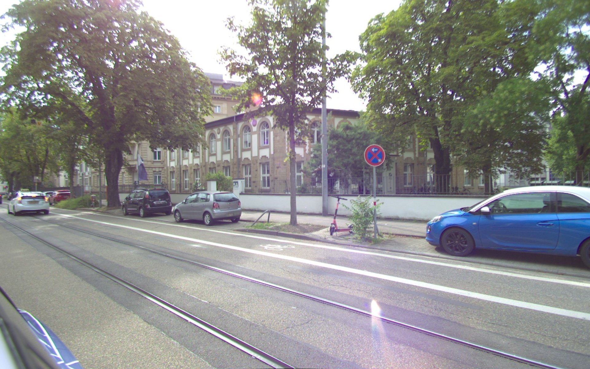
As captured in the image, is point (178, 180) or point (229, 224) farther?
point (178, 180)

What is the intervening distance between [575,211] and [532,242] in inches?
33.5

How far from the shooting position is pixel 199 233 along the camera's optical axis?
35.1ft

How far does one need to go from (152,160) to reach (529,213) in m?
48.5

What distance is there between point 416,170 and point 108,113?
27.3 meters

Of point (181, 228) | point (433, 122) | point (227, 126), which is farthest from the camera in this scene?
point (227, 126)

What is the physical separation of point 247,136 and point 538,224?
81.3 feet

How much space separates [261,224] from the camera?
471 inches

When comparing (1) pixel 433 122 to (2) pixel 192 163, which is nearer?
(1) pixel 433 122

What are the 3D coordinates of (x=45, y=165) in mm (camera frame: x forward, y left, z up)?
(44021, 35247, 2433)

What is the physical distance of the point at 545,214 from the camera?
576cm

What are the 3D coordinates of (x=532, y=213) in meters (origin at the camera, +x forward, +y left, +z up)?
(5.86, -4.63, -0.56)

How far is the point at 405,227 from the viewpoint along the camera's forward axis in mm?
10552

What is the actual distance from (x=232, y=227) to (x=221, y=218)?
720 millimetres

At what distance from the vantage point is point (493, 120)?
1454cm

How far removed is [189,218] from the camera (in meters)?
14.0

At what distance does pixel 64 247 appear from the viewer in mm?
8114

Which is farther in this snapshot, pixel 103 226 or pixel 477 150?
pixel 477 150

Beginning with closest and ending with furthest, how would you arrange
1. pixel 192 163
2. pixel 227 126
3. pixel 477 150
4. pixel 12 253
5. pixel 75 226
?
pixel 12 253 < pixel 75 226 < pixel 477 150 < pixel 227 126 < pixel 192 163

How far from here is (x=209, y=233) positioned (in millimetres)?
10811

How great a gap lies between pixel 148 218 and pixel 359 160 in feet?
43.3

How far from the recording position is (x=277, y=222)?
1298cm

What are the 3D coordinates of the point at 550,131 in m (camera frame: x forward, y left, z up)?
(15.77, -13.38, 2.58)
